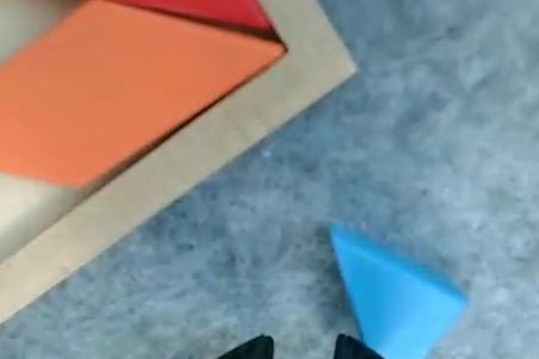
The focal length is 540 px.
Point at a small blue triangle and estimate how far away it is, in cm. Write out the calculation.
Pixel: (406, 307)
Edge pixels: (337, 259), (439, 338)
Size in the image = √((439 − 337)² + (338 − 259)²) = 129 px
Physical size ≈ 2.9 cm
Depth = focal length × physical size ÷ size in the image = 540 × 2.9 ÷ 129 = 12.1 cm
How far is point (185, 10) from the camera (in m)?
0.093
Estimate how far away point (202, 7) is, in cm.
9.3
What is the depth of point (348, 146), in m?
0.115
